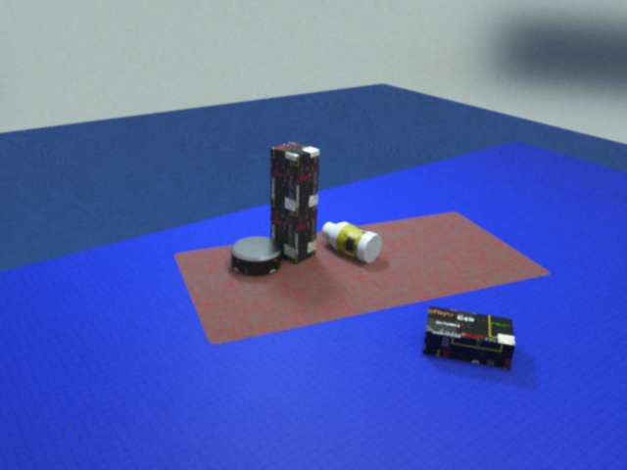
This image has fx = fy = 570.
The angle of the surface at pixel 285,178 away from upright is 0 degrees.
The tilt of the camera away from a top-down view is 64 degrees.
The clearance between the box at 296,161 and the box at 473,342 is 26 cm.
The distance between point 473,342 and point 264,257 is 35 cm.
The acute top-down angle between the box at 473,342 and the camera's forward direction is 76 degrees.
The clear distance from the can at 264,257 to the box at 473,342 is 26 cm.
